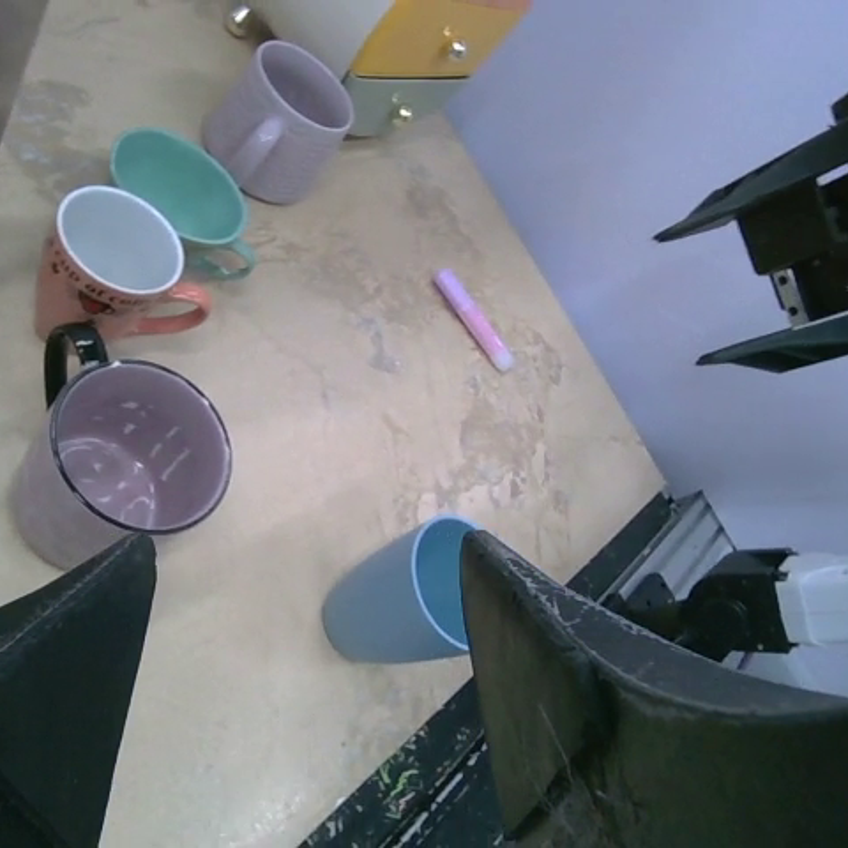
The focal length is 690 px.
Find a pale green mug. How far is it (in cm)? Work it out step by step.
Position in the image: (165, 168)
Endpoints: (131, 131), (249, 270)
Size in the image = √((249 − 131)² + (270 − 131)²) = 182 px
Real size ≈ 12.4 cm
Distance from the camera = focal length × real size ÷ size in the image = 690 × 12.4 ÷ 182 = 47.0 cm
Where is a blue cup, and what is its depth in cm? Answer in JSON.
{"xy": [393, 610], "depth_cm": 38.0}
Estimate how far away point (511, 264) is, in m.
0.812
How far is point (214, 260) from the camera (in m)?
0.492
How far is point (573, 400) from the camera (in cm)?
76.4
